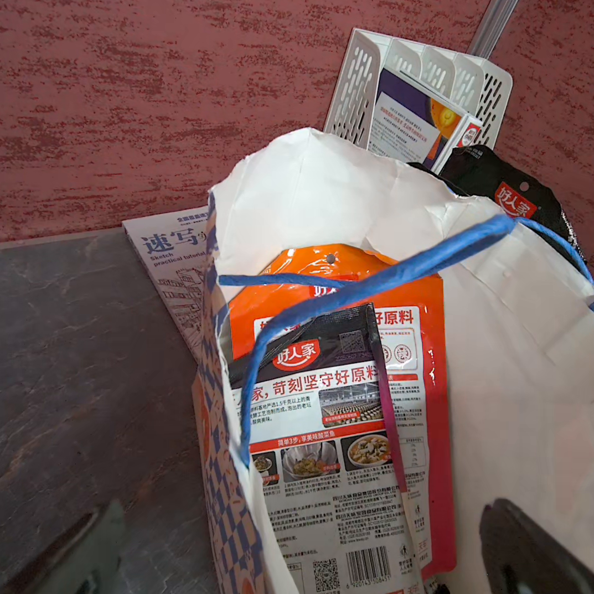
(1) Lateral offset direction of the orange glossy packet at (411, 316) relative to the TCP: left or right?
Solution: right
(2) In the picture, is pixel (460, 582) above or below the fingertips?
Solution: below
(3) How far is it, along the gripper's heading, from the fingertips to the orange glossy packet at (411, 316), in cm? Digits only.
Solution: 23.7
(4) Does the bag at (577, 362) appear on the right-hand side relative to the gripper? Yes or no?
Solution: yes
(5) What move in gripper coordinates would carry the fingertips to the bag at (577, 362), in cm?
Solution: right by 18.5, down by 5.5, forward by 14.5
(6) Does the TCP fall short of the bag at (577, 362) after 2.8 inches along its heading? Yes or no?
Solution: yes
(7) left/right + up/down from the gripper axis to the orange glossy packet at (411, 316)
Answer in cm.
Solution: right by 9.9, down by 7.1
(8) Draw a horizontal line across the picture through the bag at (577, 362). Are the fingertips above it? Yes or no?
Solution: no
